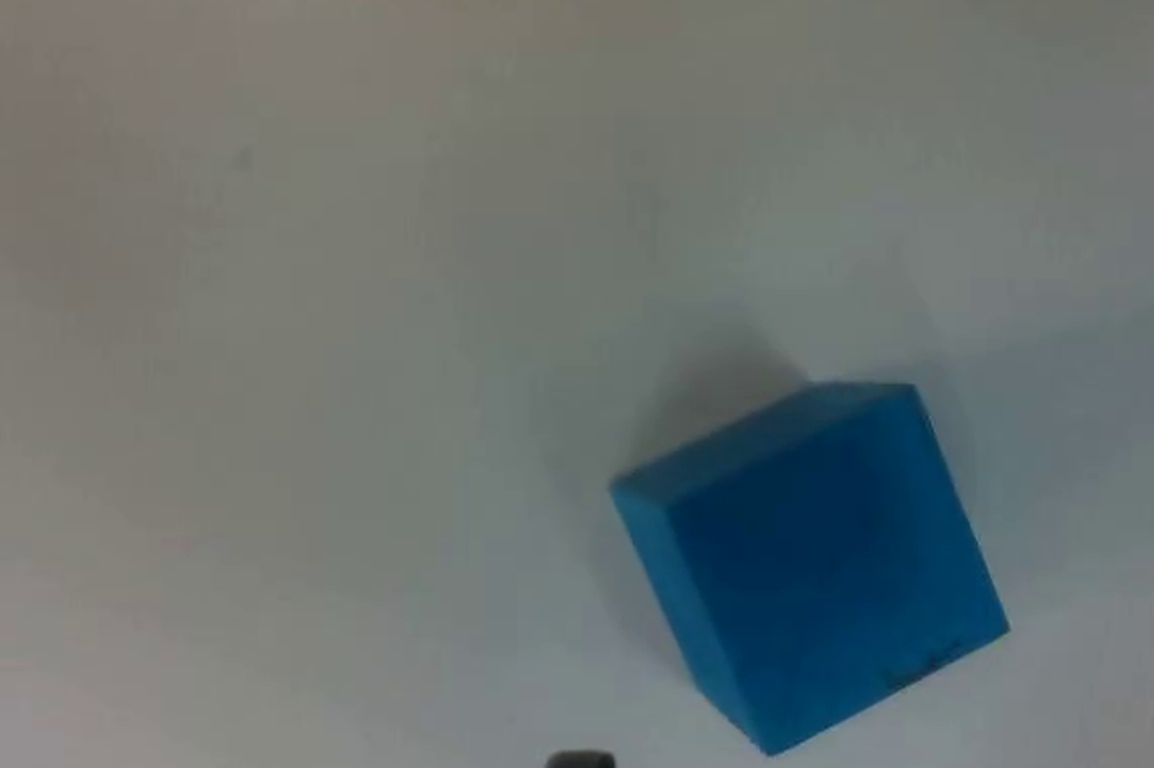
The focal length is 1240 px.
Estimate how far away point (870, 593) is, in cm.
21.5
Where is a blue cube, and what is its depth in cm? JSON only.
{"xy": [811, 554], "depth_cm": 21.2}
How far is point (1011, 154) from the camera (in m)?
0.266
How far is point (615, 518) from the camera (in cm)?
25.3
